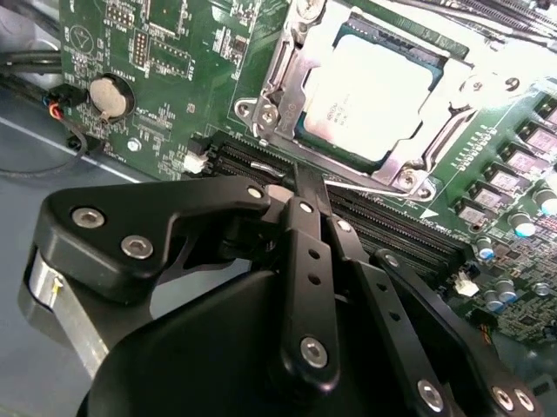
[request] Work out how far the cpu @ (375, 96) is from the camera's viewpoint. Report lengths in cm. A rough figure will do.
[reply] 14
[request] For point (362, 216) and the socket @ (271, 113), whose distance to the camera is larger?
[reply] point (362, 216)
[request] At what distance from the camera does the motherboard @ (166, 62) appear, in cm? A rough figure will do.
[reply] 16
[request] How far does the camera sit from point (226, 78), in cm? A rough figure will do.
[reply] 16
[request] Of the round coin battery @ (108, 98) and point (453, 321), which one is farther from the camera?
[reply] round coin battery @ (108, 98)
